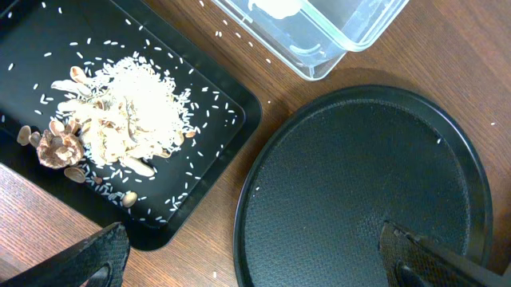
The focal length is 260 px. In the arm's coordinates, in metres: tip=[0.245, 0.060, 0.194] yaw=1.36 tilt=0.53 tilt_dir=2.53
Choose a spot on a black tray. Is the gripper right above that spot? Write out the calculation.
Black tray: at (40, 30)
Where the gripper would land: (217, 180)
Error right in the picture ≈ -0.176 m
Error up in the picture ≈ 0.149 m
Picture right, in the arm's axes = (cos(yaw), sin(yaw)) = (cos(1.36), sin(1.36)) = (0.209, 0.978)
Picture up, in the arm's axes = (-sin(yaw), cos(yaw)) = (-0.978, 0.209)
Move = error right × picture right + error up × picture up = -0.176 × (0.209, 0.978) + 0.149 × (-0.978, 0.209) = (-0.183, -0.141) m
Goal = tip + move = (0.245, 0.060) + (-0.183, -0.141) = (0.062, -0.081) m
Distance to move = √((-0.183)² + (-0.141)²) = 0.231 m
Lined up (within 0.02 m)? 0.231 ≥ 0.02, so no
